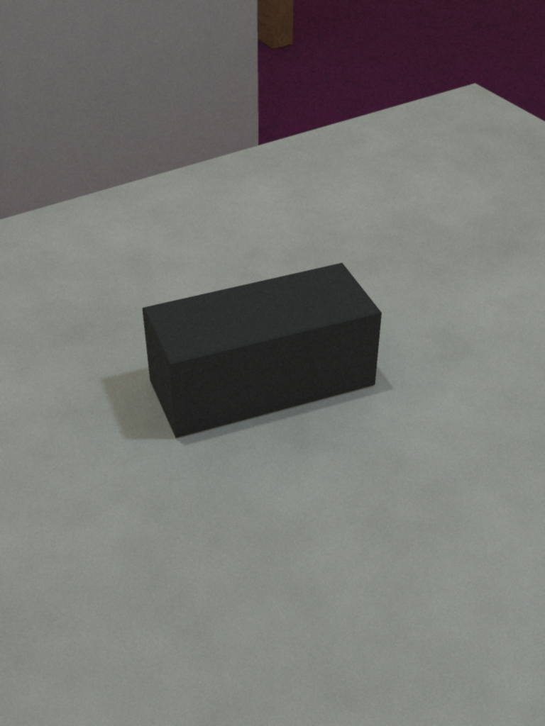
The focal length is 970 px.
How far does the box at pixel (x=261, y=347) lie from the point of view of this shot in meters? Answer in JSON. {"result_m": 0.444}
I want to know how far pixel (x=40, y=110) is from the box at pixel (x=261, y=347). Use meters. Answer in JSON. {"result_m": 1.143}
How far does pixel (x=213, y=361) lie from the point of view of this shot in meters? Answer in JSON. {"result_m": 0.438}
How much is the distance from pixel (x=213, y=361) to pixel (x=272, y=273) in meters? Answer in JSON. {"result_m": 0.139}
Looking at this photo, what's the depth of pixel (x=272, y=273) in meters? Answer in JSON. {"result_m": 0.564}
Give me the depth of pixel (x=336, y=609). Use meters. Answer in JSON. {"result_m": 0.386}
